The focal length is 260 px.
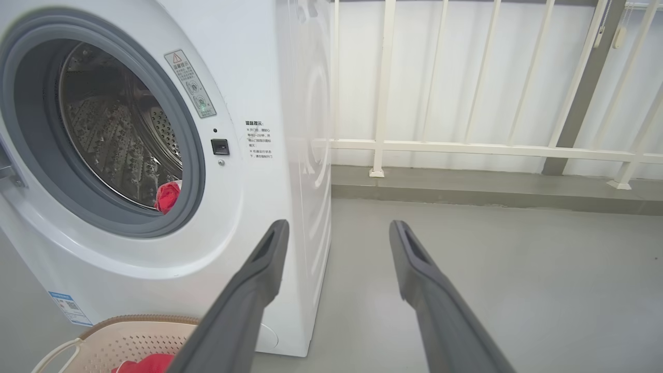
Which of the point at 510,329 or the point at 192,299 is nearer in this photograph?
the point at 192,299

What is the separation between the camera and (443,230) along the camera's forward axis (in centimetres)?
97.9

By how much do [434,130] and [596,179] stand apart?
854mm

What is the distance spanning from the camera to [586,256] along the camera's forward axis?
81.8 cm

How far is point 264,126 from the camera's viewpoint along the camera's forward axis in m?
0.303

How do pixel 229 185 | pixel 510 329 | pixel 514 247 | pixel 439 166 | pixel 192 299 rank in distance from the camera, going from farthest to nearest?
1. pixel 439 166
2. pixel 514 247
3. pixel 510 329
4. pixel 192 299
5. pixel 229 185

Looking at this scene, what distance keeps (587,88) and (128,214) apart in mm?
1720

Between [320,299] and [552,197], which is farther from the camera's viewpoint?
[552,197]

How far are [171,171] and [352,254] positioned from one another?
2.053 ft

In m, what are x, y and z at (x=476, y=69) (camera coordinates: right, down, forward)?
(0.634, -0.591, 1.079)

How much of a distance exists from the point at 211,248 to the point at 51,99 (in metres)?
0.371

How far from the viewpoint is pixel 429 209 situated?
112.6 cm

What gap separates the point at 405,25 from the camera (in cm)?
105.6

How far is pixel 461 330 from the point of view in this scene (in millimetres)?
62

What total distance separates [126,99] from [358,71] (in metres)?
0.885

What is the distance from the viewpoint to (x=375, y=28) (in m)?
1.062

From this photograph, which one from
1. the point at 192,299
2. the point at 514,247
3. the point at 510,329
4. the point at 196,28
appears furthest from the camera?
the point at 514,247

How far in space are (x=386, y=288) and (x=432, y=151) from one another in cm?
75.8

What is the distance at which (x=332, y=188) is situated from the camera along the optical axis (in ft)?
3.972

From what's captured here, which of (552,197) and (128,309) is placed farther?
(552,197)

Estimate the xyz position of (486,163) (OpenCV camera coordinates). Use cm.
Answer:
(80.8, -22.1, 130.0)

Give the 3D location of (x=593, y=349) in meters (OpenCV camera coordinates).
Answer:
(0.606, 0.330, 0.542)

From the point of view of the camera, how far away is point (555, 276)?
749 mm
